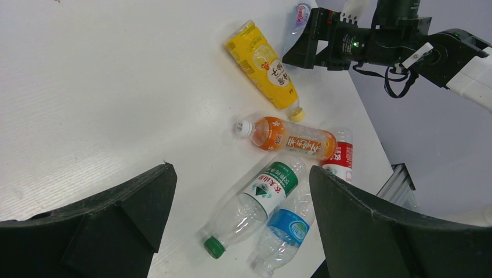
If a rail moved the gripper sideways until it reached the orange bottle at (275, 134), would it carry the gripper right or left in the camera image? Right
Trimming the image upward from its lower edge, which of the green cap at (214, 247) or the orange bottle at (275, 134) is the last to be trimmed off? The orange bottle
